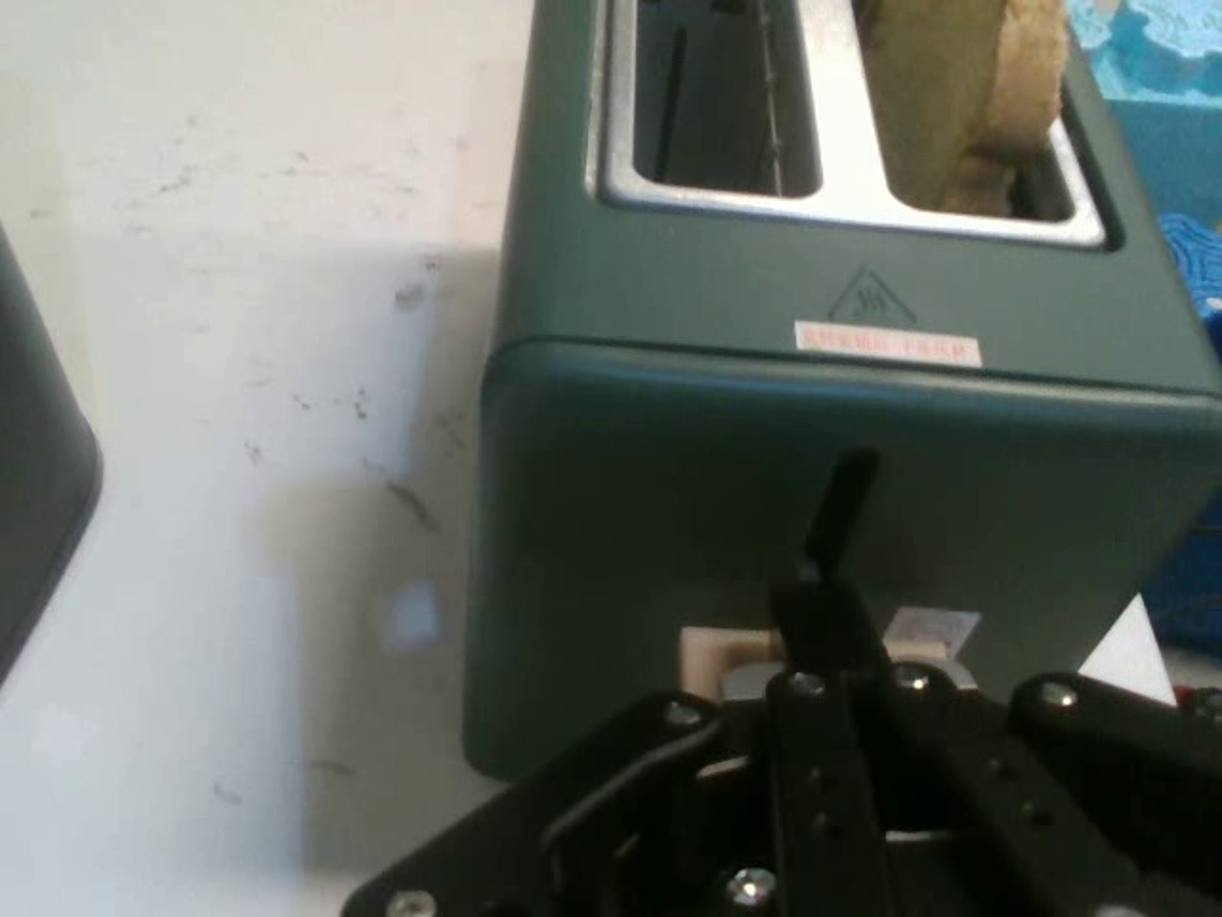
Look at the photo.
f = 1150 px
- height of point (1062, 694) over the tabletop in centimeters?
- Roughly 17.1 centimeters.
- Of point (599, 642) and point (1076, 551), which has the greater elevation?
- Point (1076, 551).
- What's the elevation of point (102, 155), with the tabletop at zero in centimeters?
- Roughly 0.0 centimeters.
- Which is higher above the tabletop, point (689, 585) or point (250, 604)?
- Point (689, 585).
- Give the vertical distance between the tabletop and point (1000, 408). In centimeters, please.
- Roughly 15.8 centimeters.
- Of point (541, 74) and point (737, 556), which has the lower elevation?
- Point (737, 556).
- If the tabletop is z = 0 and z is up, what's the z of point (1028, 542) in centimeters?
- Roughly 12.8 centimeters.
